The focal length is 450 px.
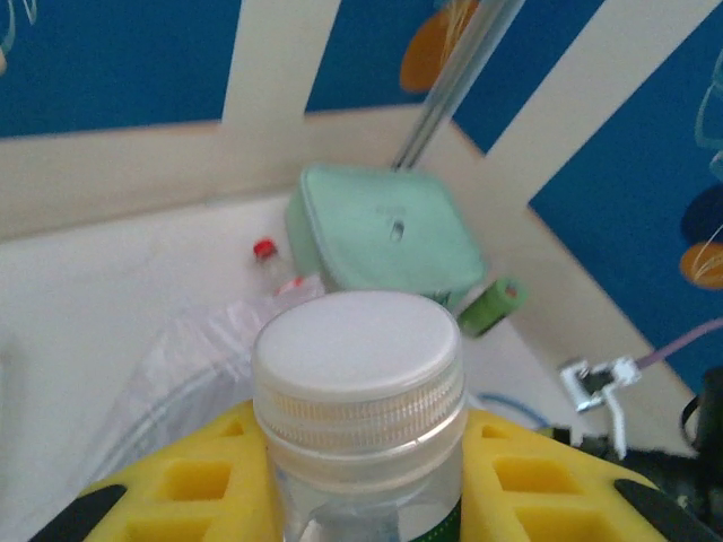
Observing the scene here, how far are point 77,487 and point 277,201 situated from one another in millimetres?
444

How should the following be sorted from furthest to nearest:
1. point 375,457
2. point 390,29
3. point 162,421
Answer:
point 390,29
point 162,421
point 375,457

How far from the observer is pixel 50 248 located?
520 millimetres

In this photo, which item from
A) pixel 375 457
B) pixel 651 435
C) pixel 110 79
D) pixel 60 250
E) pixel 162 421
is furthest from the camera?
pixel 651 435

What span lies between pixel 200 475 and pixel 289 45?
55.6cm

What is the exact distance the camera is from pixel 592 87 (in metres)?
0.605

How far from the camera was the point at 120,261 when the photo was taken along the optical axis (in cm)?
54.4

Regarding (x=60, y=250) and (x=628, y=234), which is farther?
(x=628, y=234)

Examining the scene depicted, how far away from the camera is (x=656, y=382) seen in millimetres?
643

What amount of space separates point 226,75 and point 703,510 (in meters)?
0.600

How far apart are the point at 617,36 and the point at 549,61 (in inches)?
3.62

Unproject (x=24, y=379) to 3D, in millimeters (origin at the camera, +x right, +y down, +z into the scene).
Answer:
(-335, 109, 436)

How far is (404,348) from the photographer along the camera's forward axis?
73 millimetres

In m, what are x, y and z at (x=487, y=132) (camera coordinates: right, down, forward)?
(0.211, -0.232, 0.746)

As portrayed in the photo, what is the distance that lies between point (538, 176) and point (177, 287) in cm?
55.5

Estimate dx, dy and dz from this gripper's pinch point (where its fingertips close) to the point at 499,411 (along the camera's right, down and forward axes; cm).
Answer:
(19.3, 16.5, 53.1)

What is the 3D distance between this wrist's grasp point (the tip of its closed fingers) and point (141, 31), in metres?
0.474

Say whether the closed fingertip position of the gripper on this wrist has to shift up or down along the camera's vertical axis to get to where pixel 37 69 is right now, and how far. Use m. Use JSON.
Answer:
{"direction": "up", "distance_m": 0.218}

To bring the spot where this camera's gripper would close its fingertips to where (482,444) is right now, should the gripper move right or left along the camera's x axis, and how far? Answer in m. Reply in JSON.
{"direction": "right", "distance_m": 0.019}

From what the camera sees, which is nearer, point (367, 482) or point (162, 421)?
point (367, 482)

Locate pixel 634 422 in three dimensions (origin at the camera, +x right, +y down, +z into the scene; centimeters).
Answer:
(42.4, 23.8, 68.5)

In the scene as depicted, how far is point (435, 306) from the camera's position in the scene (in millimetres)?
86

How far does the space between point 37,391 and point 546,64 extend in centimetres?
75.2

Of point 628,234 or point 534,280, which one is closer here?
point 628,234

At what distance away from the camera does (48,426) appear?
0.421m

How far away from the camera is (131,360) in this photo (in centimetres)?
48.3

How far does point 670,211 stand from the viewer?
0.575 meters
